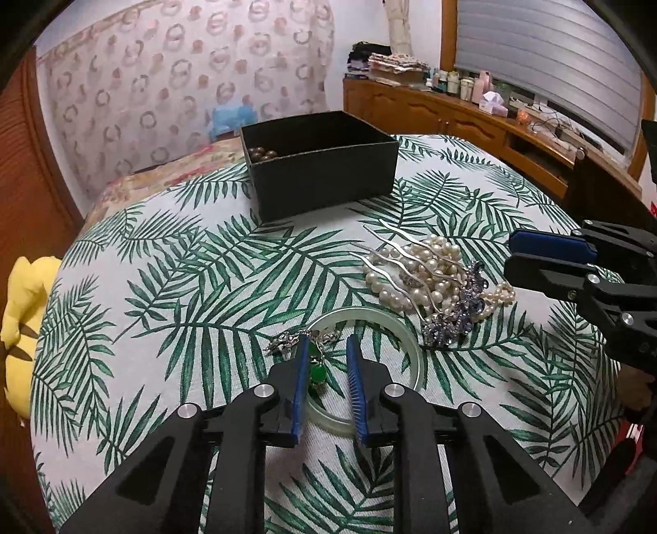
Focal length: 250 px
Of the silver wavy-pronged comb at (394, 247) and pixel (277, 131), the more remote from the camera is pixel (277, 131).
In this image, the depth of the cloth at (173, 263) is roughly 183mm.
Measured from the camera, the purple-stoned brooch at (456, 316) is 134mm away.
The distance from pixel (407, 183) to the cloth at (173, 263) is 242mm.
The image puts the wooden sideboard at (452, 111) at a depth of 1032mm.
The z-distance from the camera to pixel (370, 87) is 1490mm.
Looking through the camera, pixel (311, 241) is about 193mm away.
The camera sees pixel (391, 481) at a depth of 90mm.
